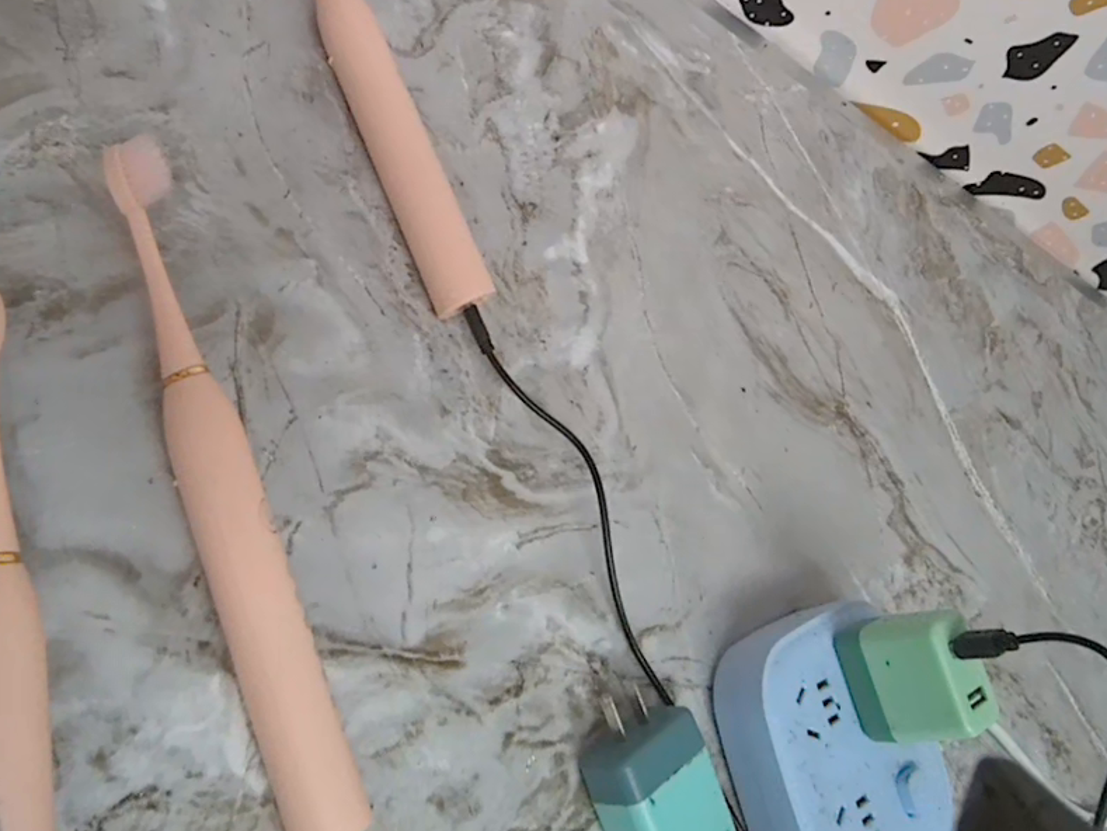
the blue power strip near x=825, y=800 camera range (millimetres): 356
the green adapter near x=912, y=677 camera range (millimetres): 357
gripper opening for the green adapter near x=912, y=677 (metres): 0.05
